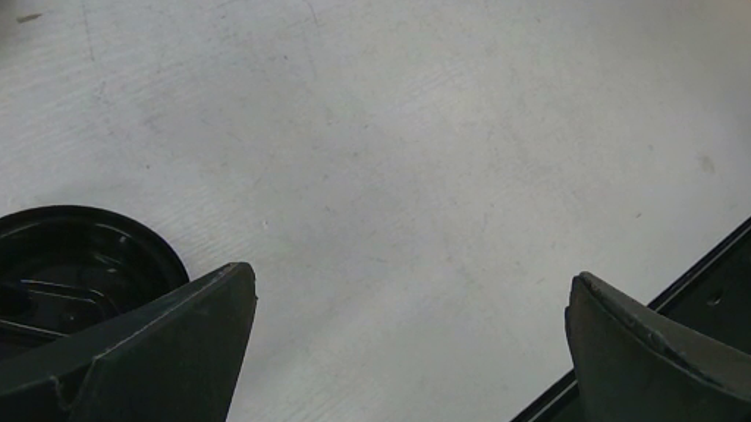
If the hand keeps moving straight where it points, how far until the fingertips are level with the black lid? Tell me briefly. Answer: About 5.0cm along the axis.
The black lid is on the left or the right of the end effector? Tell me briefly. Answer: Confirmed: left.
